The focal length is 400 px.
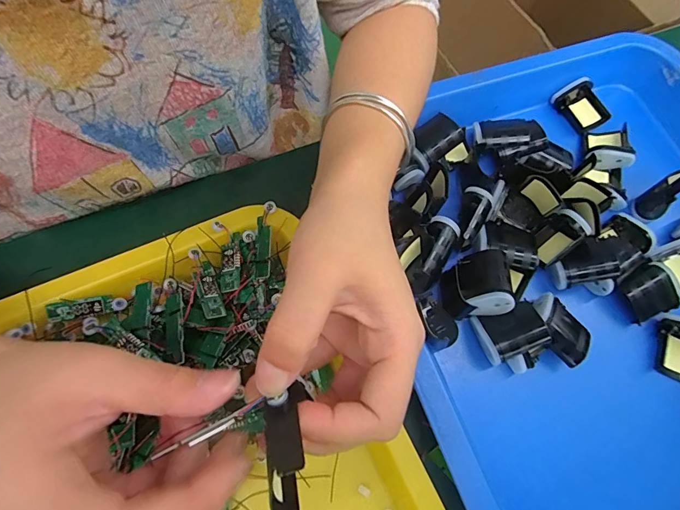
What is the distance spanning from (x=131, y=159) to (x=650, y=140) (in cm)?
43.8

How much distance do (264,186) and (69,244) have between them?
14.3 centimetres

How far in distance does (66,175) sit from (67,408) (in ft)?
0.52

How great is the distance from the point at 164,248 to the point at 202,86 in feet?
0.34

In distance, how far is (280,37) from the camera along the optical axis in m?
0.28

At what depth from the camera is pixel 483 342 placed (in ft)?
0.87

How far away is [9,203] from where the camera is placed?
10.23 inches

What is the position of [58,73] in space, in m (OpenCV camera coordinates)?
(-0.136, -0.088, 0.203)

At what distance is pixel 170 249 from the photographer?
26.4 centimetres

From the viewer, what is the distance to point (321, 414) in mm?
149

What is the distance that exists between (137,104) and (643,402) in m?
0.38

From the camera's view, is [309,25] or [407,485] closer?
[407,485]

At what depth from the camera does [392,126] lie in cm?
21.9

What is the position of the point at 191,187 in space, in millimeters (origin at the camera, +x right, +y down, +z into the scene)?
(-113, -51, 313)

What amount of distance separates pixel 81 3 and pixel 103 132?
0.223ft

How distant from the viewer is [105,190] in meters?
0.27

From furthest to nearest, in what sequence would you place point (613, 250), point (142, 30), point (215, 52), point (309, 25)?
1. point (613, 250)
2. point (309, 25)
3. point (215, 52)
4. point (142, 30)

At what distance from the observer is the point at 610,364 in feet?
0.91

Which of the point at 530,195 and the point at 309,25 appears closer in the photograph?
the point at 309,25

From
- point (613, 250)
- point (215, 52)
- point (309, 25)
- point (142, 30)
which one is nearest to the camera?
point (142, 30)

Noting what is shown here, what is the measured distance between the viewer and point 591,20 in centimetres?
98.2

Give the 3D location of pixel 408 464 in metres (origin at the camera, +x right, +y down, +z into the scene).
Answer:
(0.040, 0.121, 0.226)
